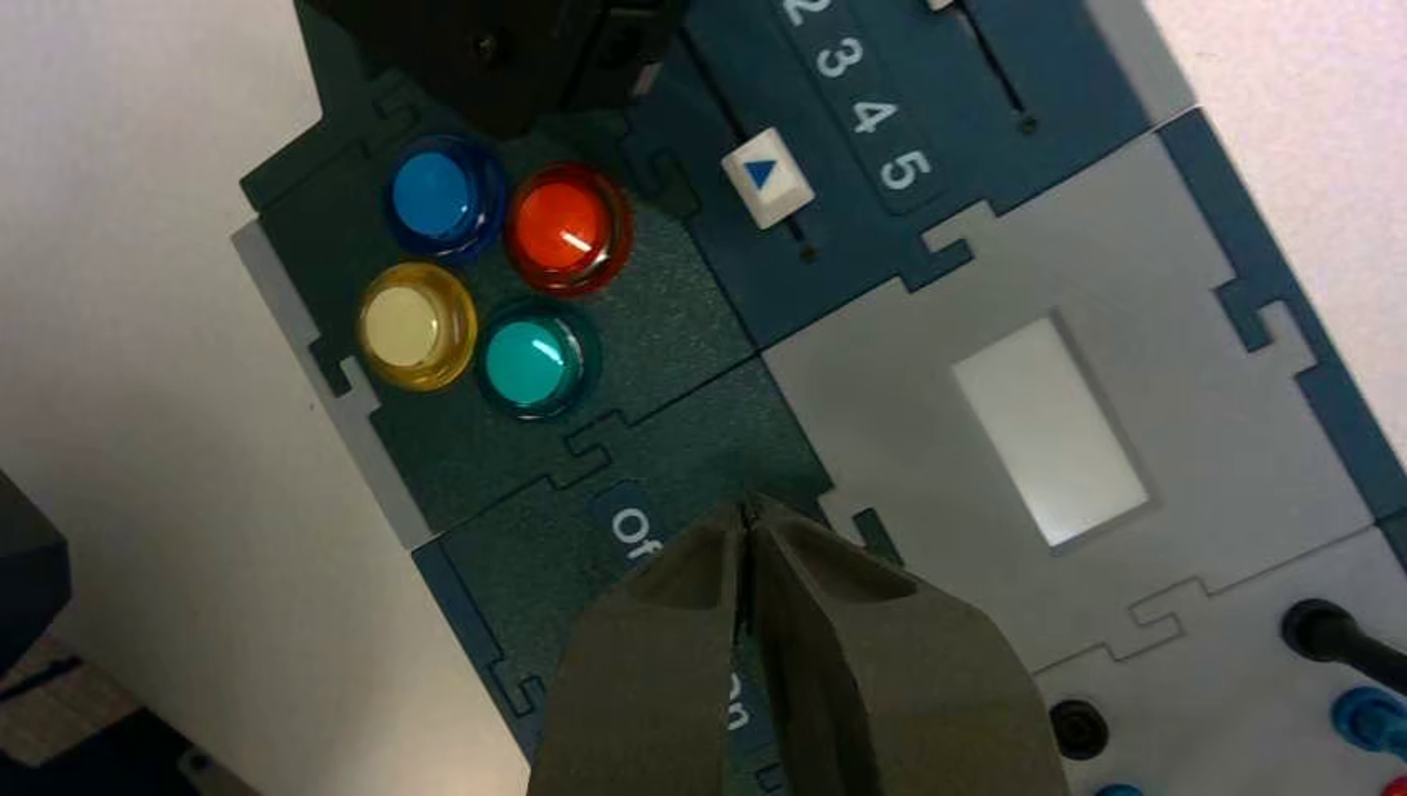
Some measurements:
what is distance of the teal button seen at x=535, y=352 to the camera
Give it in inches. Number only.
6.7
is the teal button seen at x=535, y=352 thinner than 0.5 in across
no
